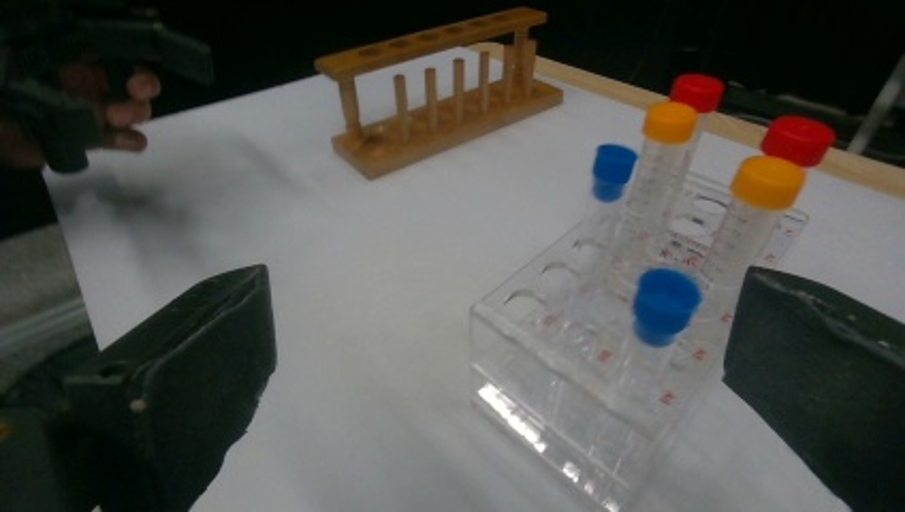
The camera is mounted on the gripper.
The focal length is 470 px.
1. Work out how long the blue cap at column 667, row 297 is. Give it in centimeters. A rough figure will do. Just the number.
2
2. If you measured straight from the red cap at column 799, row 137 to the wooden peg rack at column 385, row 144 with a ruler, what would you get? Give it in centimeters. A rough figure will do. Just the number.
31
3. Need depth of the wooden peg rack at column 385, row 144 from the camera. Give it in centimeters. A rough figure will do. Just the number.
41
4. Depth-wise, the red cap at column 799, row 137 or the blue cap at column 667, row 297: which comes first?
blue cap
